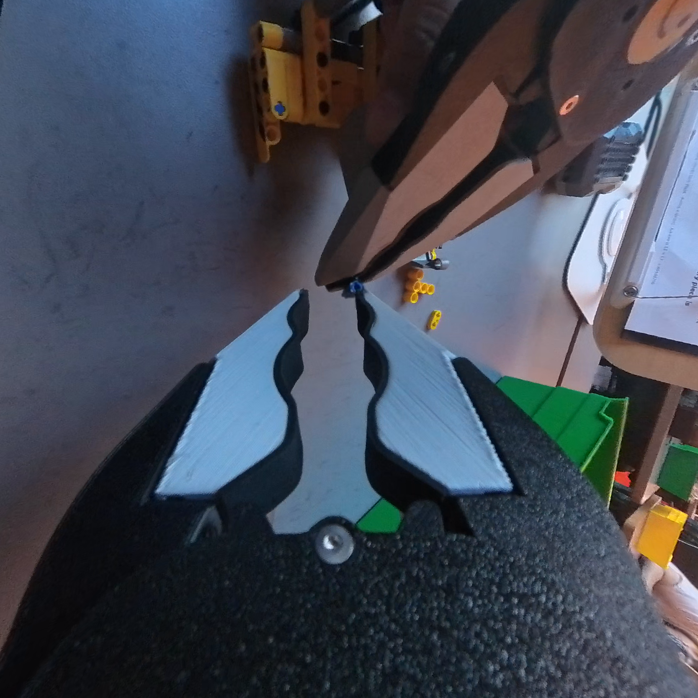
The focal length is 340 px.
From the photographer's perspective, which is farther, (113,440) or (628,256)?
(628,256)

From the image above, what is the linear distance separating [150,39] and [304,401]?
0.582 feet

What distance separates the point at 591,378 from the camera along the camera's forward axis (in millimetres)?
603

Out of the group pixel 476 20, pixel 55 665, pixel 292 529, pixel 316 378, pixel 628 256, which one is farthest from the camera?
pixel 628 256

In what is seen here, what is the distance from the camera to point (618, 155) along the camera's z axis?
31.2cm

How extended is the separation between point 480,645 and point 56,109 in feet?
0.566

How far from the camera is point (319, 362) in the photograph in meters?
0.206

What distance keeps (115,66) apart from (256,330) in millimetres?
106

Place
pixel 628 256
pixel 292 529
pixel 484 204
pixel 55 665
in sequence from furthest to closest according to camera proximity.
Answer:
1. pixel 628 256
2. pixel 292 529
3. pixel 484 204
4. pixel 55 665

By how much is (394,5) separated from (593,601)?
178 mm

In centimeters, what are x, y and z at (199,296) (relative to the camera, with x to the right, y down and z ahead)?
(-6.9, -2.5, 15.0)

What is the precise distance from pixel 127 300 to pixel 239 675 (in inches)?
5.21

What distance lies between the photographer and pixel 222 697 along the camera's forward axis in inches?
1.58

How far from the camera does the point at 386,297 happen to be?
0.228 metres

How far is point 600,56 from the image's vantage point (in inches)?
3.73

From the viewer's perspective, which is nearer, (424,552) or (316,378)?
(424,552)

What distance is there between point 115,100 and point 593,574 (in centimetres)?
18.1

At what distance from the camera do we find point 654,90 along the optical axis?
11.9 cm

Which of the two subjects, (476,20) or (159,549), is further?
(476,20)

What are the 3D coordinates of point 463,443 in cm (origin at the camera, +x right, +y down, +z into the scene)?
(2.4, 2.0, 7.5)

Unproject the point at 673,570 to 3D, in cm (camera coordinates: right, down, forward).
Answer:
(163.0, 110.7, 185.8)

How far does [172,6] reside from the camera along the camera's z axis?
4.45 inches

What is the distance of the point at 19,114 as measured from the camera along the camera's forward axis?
98 mm
